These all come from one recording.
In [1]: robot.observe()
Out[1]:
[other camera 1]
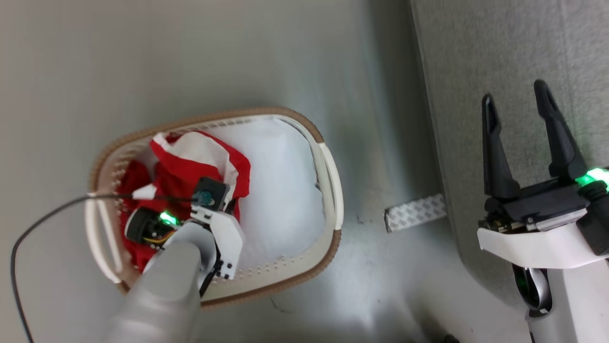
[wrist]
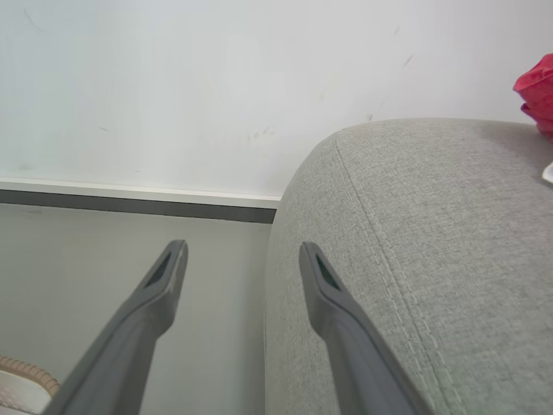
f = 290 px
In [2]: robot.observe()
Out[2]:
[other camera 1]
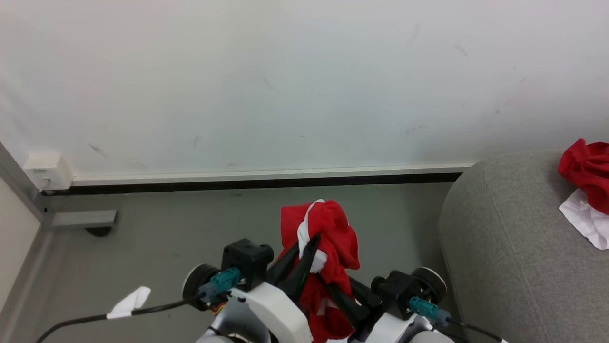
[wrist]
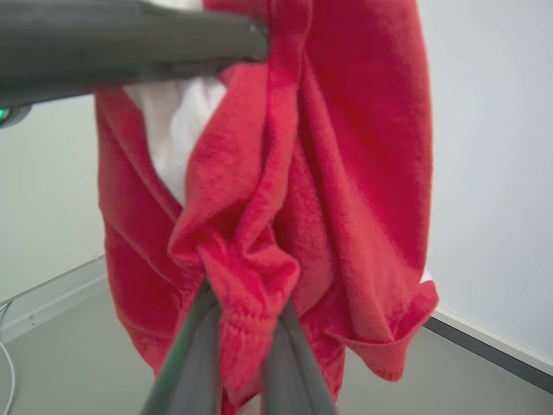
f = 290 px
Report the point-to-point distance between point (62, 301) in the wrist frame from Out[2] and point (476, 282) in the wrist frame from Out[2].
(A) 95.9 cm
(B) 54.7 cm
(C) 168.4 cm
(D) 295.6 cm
A
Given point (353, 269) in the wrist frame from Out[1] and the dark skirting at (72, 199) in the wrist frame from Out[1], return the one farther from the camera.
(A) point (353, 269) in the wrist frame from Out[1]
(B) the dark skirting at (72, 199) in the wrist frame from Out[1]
B
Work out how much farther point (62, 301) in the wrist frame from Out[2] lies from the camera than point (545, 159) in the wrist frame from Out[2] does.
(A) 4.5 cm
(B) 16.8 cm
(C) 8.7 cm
B
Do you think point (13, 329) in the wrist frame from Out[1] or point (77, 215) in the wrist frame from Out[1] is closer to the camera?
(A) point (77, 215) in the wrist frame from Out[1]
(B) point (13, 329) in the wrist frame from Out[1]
B
